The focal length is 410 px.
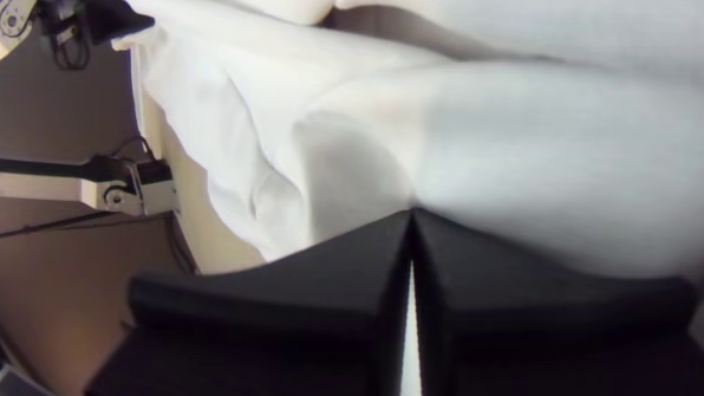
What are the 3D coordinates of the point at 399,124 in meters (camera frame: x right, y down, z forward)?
(0.013, -0.020, 0.108)

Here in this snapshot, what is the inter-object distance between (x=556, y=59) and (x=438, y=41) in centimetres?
3.6

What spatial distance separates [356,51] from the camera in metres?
0.12

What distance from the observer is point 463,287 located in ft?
0.18

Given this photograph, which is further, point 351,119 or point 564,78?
point 351,119

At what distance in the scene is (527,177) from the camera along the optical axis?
8.4 centimetres

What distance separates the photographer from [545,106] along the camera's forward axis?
0.255 ft

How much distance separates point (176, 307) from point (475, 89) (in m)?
0.08

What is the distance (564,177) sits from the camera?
7.7cm

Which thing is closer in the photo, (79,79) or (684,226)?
(684,226)

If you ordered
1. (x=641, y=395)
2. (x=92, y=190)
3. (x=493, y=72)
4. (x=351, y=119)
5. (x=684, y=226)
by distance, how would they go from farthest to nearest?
1. (x=92, y=190)
2. (x=351, y=119)
3. (x=493, y=72)
4. (x=684, y=226)
5. (x=641, y=395)

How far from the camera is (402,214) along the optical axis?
100mm

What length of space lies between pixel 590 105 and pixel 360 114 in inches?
2.59

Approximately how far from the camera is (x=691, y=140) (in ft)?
0.18

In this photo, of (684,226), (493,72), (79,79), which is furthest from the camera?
(79,79)

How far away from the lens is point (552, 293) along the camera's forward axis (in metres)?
0.05

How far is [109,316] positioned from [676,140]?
1686mm

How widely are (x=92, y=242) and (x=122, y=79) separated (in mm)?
592

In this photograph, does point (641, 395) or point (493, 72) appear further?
point (493, 72)

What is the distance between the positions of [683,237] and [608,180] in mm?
20

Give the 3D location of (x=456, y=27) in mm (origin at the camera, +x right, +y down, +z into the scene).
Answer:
(27, -44, 95)

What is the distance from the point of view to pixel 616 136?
0.07 m

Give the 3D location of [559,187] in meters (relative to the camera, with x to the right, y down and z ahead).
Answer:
(0.044, -0.001, 0.079)
